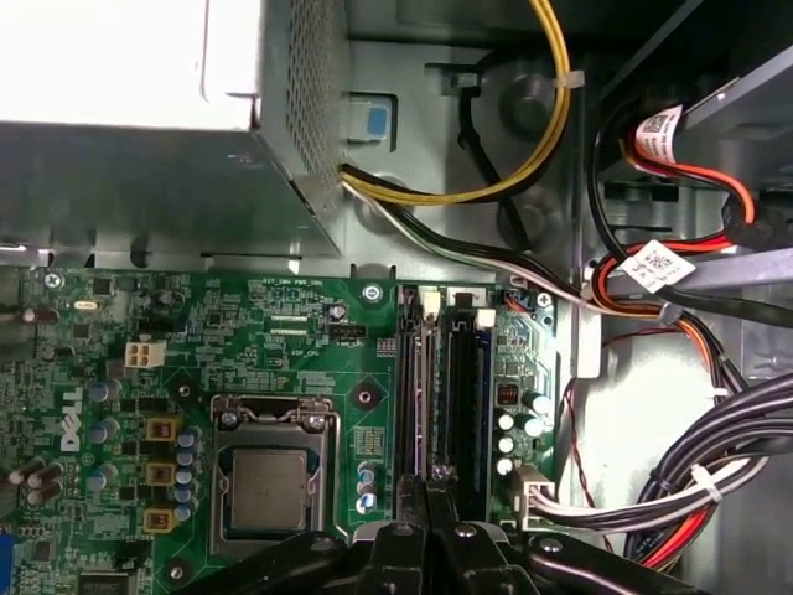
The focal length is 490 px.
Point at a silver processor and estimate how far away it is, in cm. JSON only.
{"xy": [270, 486], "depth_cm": 19.8}
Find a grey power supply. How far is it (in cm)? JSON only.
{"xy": [149, 149], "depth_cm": 7.4}
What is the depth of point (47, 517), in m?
0.201
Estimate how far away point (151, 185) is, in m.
0.097
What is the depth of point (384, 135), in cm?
22.0
